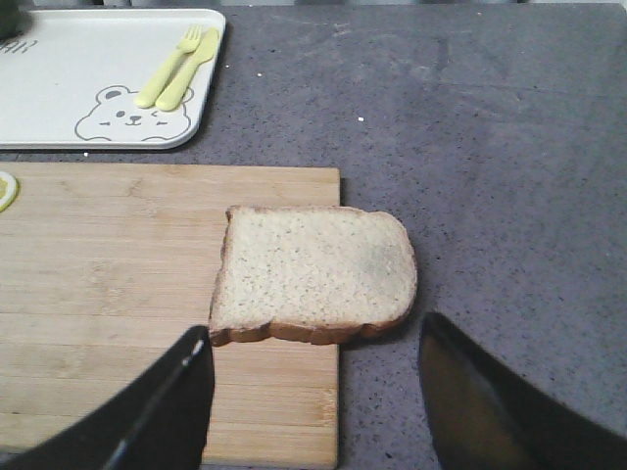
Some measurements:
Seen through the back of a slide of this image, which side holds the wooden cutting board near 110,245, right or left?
right
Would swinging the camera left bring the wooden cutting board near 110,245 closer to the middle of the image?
yes
